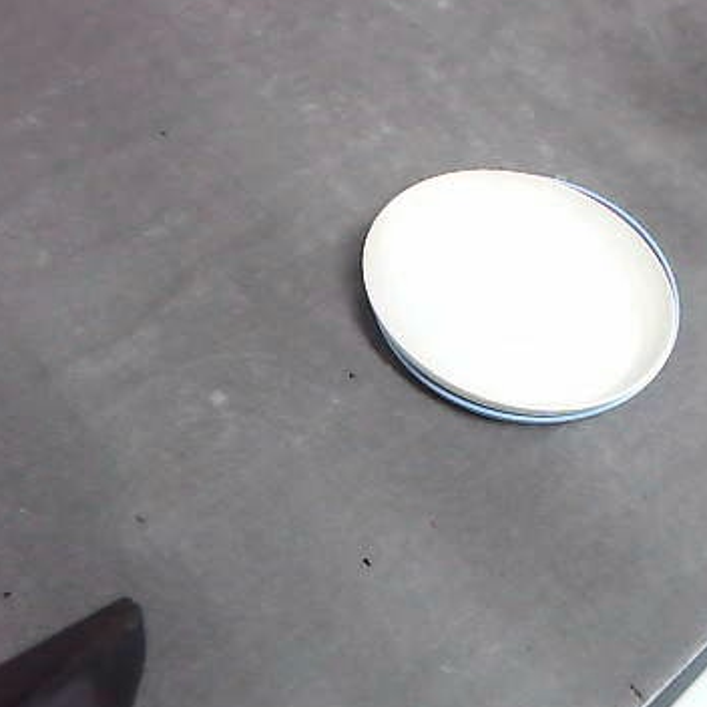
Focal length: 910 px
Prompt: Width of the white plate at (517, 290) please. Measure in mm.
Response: 202mm

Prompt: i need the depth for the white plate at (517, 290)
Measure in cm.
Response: 59.3cm

